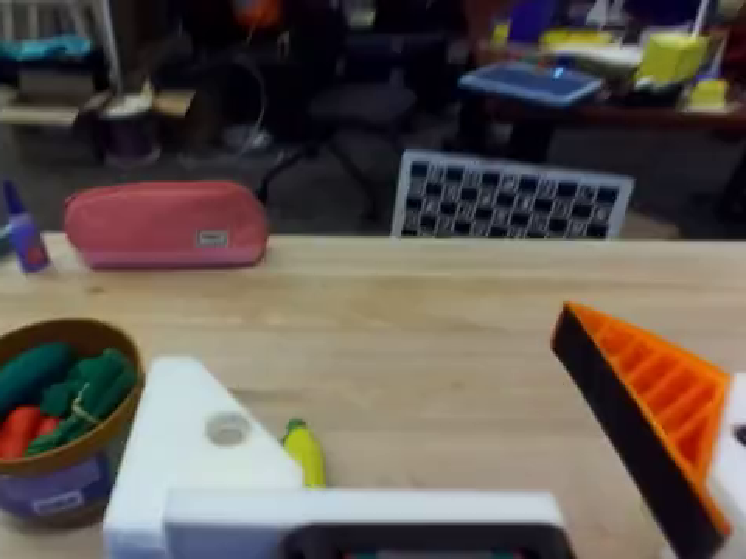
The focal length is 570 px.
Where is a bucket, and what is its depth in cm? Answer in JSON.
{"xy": [47, 488], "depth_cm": 38.5}
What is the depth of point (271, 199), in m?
2.745
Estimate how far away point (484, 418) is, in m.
0.497
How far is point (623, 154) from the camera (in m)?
3.066
